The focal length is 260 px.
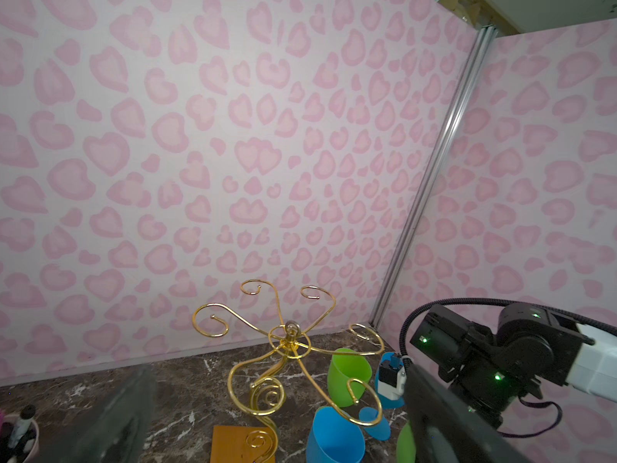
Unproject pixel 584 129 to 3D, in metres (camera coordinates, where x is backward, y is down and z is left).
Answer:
(-0.661, -0.216, -0.611)

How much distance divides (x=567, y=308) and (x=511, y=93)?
523mm

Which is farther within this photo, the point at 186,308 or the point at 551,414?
the point at 551,414

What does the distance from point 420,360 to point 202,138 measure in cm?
93.9

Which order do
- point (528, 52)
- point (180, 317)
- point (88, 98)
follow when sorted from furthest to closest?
1. point (528, 52)
2. point (180, 317)
3. point (88, 98)

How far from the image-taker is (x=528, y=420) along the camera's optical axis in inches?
28.02

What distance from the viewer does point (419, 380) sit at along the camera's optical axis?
93 mm

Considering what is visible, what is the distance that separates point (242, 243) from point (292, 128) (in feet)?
0.970

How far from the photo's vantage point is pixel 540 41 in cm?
72.2

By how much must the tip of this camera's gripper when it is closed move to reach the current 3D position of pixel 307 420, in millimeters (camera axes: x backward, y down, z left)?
(-499, 353, -6)

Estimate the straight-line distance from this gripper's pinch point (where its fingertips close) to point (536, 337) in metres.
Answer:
0.351

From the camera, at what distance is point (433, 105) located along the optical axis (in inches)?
32.71

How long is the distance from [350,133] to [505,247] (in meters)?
0.506

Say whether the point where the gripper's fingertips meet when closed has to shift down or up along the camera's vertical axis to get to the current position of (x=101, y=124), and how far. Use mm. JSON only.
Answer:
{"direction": "up", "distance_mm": 232}

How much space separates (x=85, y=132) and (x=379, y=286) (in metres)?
0.970

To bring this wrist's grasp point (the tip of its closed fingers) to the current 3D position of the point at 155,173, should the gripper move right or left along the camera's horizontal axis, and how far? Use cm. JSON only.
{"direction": "left", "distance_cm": 30.5}

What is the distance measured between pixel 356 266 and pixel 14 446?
84.0 centimetres

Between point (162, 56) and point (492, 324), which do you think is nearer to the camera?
point (162, 56)

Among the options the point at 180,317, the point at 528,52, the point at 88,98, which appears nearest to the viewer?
the point at 88,98

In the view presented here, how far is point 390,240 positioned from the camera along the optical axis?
958mm

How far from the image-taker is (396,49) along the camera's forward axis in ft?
2.302

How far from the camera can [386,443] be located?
609 millimetres

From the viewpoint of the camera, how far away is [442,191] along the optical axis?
0.901 m

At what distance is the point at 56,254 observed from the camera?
447 mm

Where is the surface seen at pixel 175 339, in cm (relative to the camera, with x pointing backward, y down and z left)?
(-64.5, 26.6, 35.3)

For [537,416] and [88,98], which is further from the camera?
[537,416]

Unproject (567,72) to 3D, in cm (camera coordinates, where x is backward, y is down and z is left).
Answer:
(-68.4, -34.8, -59.8)
